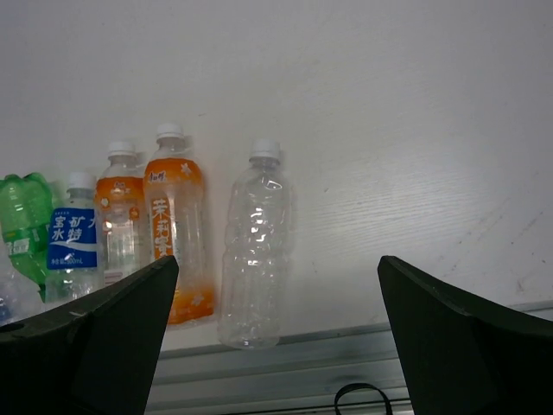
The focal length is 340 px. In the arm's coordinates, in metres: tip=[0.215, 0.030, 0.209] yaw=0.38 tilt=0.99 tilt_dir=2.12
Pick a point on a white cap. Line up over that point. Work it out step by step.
White cap: at (265, 147)
Where the gripper would land: (329, 256)
Error right in the image ≈ -0.067 m
Error up in the image ≈ 0.121 m
Image right, in the arm's axes = (cos(yaw), sin(yaw)) = (cos(0.38), sin(0.38)) = (0.929, 0.371)
Image up, in the arm's axes = (-sin(yaw), cos(yaw)) = (-0.371, 0.929)
Move = error right × image right + error up × image up = -0.067 × (0.929, 0.371) + 0.121 × (-0.371, 0.929) = (-0.107, 0.088) m
Goal = tip + move = (0.215, 0.030) + (-0.107, 0.088) = (0.108, 0.118) m
Distance to move = √((-0.107)² + 0.088²) = 0.139 m
Lined up to begin with (within 0.02 m)? 0.139 ≥ 0.02, so no
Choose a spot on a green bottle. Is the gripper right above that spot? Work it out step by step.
Green bottle: at (26, 198)
Where the gripper would land: (329, 256)
Error right in the image ≈ -0.352 m
Error up in the image ≈ 0.072 m
Image right, in the arm's axes = (cos(yaw), sin(yaw)) = (cos(0.38), sin(0.38)) = (0.929, 0.371)
Image up, in the arm's axes = (-sin(yaw), cos(yaw)) = (-0.371, 0.929)
Move = error right × image right + error up × image up = -0.352 × (0.929, 0.371) + 0.072 × (-0.371, 0.929) = (-0.354, -0.064) m
Goal = tip + move = (0.215, 0.030) + (-0.354, -0.064) = (-0.139, -0.034) m
Distance to move = √((-0.354)² + (-0.064)²) = 0.360 m
Lined up (within 0.02 m)? 0.360 ≥ 0.02, so no
